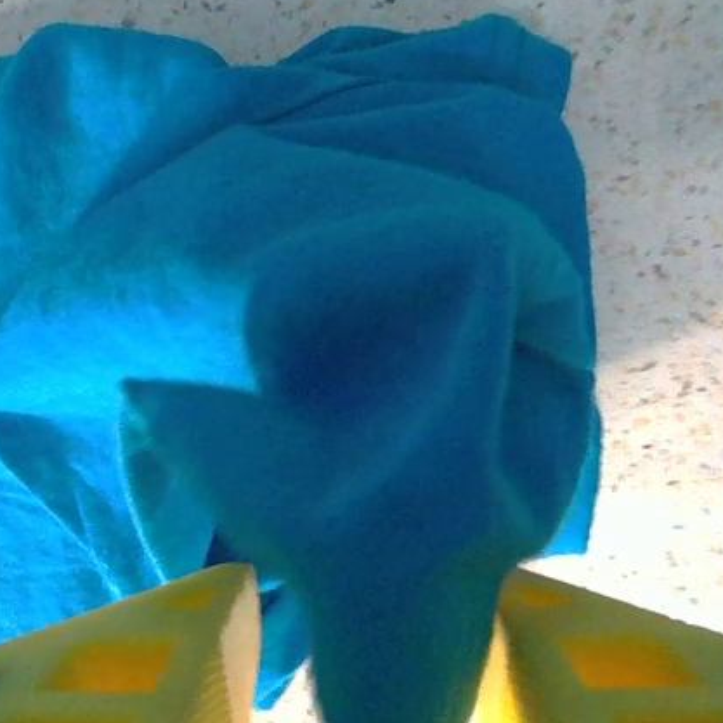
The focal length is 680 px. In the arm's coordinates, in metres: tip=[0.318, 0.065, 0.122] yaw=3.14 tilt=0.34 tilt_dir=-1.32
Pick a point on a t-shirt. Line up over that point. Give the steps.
T-shirt: pixel (143, 236)
Spot straight below the gripper: (362, 598)
Gap right in the image: about -0.043 m
Gap up in the image: about 0.051 m
Image right, in the arm's axes = (cos(yaw), sin(yaw)) = (cos(3.14), sin(3.14)) = (-1.000, 0.002)
Image up, in the arm's axes = (-sin(yaw), cos(yaw)) = (-0.002, -1.000)
Move = gap right * image right + gap up * image up = -0.043 * (-1.000, 0.002) + 0.051 * (-0.002, -1.000) = (0.043, -0.051) m
Goal = tip + move = (0.318, 0.065) + (0.043, -0.051) = (0.361, 0.014) m
Length of the move = sqrt(0.043^2 + (-0.051)^2) = 0.067 m
Lined up before the move (within 0.02 m)? 0.067 >= 0.02, so no
